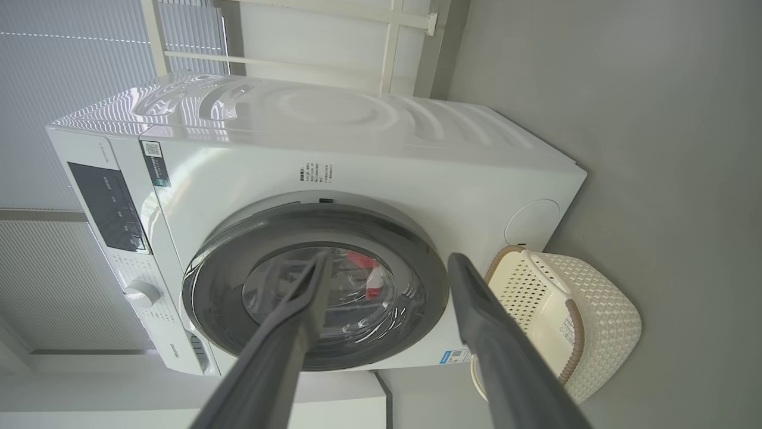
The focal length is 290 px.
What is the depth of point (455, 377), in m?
1.050
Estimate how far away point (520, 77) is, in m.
0.729
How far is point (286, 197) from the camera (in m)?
0.440
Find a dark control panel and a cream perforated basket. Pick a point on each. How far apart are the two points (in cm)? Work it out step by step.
Dark control panel: pixel (109, 206), depth ≈ 43.2 cm
Cream perforated basket: pixel (600, 316), depth ≈ 39.0 cm
Gap in the image plane ≈ 72.7 cm
Depth gap = 43.2 − 39.0 = 4.2 cm
Total distance = √(gap in the image plane² + depth gap²) = √(72.7² + 4.2²) = 72.8 cm
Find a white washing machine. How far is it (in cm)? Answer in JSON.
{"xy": [357, 149], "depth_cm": 43.1}
